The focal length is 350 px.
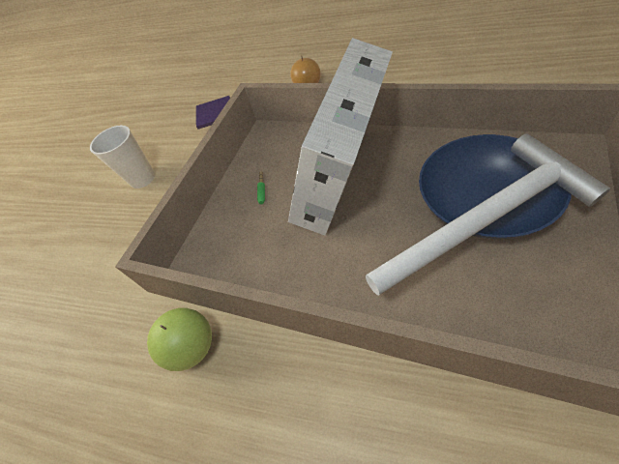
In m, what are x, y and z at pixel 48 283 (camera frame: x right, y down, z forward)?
(-0.419, 0.083, 0.564)

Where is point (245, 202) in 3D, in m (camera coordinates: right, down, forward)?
(-0.105, -0.048, 0.576)

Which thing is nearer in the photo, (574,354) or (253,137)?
(574,354)

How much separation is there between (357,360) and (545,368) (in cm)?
18.1

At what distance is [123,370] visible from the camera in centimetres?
45.1

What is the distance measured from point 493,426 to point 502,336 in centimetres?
9.1

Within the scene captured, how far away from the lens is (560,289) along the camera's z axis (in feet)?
1.300

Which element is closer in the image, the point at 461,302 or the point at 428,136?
the point at 461,302

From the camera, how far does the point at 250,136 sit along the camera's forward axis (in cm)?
67.3

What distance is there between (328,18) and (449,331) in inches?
32.72

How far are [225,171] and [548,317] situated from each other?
520mm

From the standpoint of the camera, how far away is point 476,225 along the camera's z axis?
0.384 metres

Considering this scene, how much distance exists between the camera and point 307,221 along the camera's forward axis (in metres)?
0.489

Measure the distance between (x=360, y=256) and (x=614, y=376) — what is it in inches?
10.76

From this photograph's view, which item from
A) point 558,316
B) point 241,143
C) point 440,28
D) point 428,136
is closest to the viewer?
point 558,316

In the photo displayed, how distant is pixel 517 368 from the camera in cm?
30.7

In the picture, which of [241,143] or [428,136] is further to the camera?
[241,143]

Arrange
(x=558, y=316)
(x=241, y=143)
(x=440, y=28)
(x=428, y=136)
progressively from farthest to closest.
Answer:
(x=440, y=28) > (x=241, y=143) > (x=428, y=136) > (x=558, y=316)

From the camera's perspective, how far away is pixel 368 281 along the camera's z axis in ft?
1.234

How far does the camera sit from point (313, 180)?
40.9cm

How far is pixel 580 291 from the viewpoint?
391 mm

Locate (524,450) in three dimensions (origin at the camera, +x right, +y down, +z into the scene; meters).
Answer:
(0.198, 0.202, 0.324)

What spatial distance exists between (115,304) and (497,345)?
49.3 centimetres
